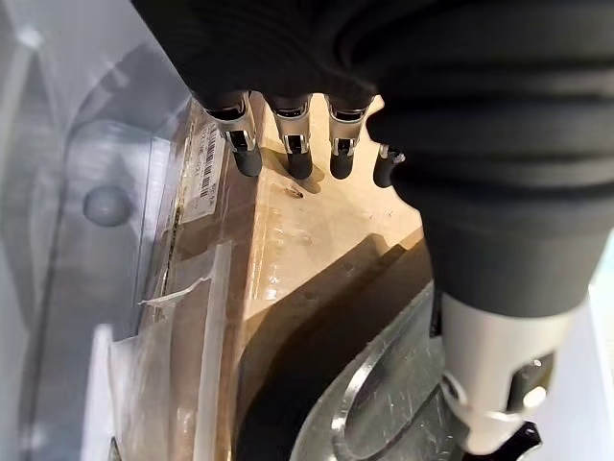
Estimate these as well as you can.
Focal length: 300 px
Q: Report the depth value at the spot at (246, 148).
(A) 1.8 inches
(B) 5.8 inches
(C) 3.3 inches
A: (B)
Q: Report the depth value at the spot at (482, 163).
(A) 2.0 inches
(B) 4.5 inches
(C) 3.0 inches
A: (A)
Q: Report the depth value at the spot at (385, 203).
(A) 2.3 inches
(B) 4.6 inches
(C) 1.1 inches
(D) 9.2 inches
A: (D)
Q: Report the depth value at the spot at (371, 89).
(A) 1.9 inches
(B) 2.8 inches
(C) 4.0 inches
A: (B)
